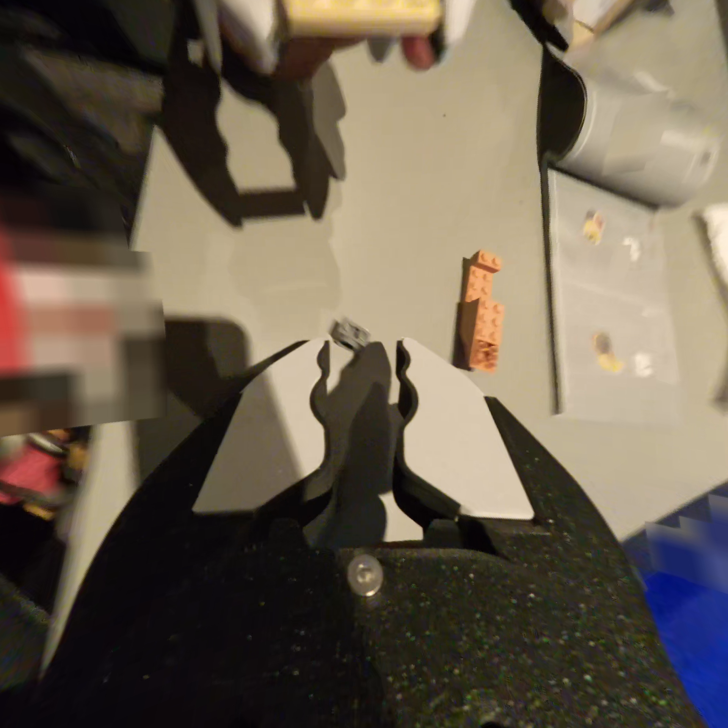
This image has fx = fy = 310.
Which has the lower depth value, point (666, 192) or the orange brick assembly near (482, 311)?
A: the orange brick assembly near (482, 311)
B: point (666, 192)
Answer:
A
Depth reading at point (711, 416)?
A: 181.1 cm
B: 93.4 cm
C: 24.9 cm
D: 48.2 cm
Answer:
C
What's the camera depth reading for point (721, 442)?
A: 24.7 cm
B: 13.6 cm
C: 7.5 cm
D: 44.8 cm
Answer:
A
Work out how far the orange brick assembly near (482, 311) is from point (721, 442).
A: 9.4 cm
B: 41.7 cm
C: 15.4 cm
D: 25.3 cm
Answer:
D
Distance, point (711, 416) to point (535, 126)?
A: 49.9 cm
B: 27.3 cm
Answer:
B
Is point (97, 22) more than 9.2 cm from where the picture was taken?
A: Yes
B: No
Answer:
A
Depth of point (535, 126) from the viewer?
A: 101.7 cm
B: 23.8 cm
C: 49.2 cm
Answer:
B
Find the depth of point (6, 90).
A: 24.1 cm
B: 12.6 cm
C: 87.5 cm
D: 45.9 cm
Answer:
B
